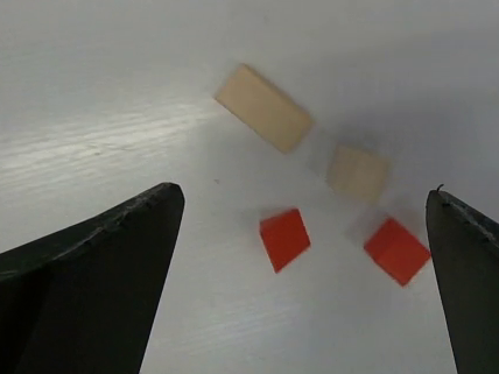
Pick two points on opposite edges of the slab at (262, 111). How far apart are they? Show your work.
True span ≈ 3.0 cm
Edges: (250, 127), (280, 90)
Apparent span = √((280 − 250)² + (127 − 90)²) = 48 px
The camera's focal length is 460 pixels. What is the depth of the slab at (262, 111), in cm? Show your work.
Depth = focal length × true span ÷ apparent span = 460 × 3.0 ÷ 48 = 28.8 cm
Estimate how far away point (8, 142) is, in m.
0.284
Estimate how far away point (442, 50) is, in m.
0.320
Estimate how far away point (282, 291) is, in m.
0.316
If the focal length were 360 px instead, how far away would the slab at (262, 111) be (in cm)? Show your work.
Depth = focal length × true span ÷ apparent span = 360 × 3.0 ÷ 48 = 22.5 cm
